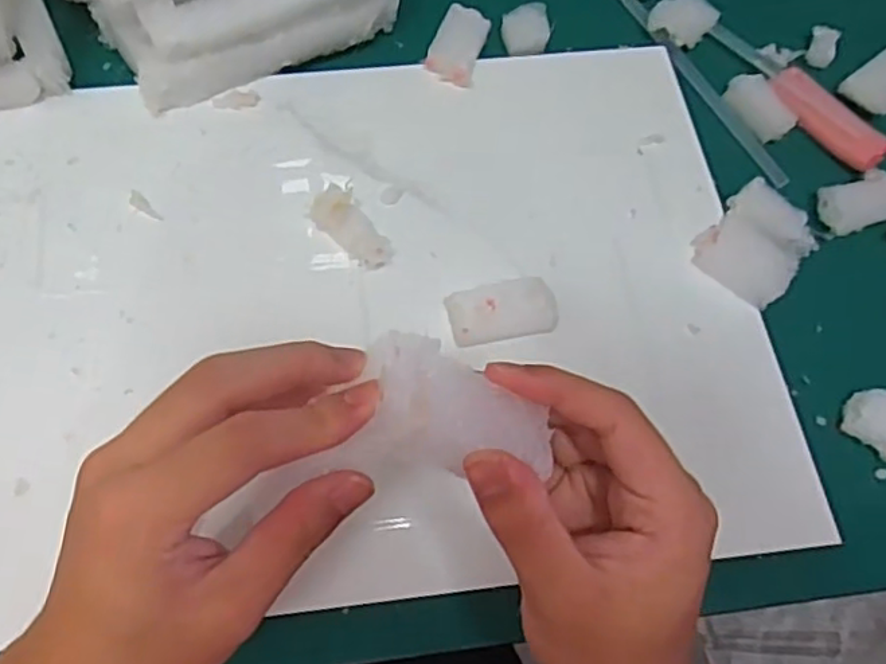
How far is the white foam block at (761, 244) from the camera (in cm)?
41.4
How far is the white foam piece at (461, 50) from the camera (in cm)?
47.4
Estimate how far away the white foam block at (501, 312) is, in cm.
39.8
